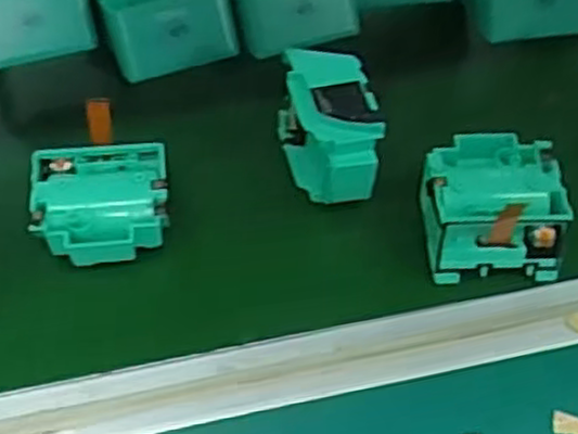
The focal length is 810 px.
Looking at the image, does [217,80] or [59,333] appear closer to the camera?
[59,333]

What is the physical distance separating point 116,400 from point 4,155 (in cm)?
19.7

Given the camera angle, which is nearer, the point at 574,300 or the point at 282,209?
the point at 574,300

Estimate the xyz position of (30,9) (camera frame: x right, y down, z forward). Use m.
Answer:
(-0.167, -0.134, 0.518)

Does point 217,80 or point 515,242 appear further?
point 217,80

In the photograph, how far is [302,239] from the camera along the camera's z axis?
49.2cm

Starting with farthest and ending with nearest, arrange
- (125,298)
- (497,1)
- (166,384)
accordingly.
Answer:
(497,1) → (125,298) → (166,384)

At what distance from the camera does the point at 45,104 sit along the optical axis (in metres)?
0.539

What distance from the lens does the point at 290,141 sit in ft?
1.680

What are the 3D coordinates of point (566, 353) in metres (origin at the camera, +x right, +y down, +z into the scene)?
(0.150, 0.074, 0.443)

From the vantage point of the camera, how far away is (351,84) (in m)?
0.452

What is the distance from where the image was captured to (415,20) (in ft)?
1.931

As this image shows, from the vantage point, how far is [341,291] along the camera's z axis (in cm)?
47.3

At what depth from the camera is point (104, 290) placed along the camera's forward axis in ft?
1.536

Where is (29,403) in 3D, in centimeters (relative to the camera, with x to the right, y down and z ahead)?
(-13.4, 9.6, 41.2)

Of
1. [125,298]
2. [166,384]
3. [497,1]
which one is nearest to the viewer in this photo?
[166,384]

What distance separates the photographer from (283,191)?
50.6 cm

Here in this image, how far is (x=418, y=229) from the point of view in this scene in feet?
1.587

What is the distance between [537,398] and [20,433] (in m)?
0.267

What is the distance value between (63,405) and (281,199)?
0.590 ft

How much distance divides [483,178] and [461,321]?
0.084 m

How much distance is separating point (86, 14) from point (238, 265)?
0.638ft

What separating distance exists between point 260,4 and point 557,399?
29.5cm
